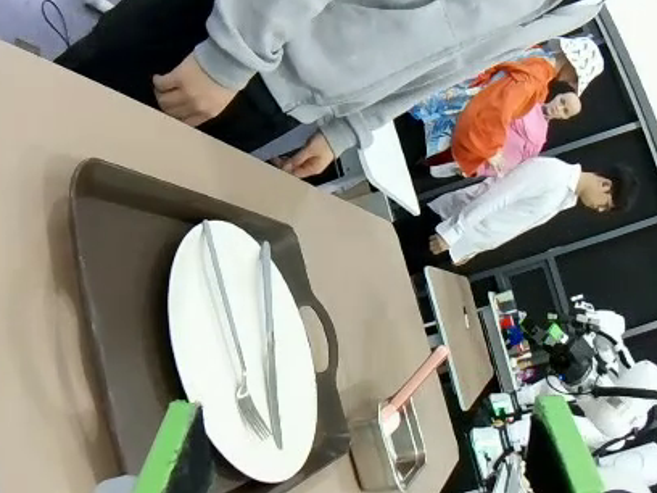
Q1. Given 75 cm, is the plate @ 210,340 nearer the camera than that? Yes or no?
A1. yes

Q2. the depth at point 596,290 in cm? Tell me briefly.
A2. Point 596,290 sits about 430.6 cm away.

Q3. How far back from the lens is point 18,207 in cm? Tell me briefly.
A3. Point 18,207 sits about 35.8 cm away.

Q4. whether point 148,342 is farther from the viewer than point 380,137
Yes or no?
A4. no

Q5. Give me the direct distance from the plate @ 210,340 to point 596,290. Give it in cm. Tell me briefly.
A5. Best guess: 442.2 cm.

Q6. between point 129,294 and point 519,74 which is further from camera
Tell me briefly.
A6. Point 519,74 is more distant.

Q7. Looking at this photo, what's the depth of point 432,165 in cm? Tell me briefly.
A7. Close to 235.4 cm.

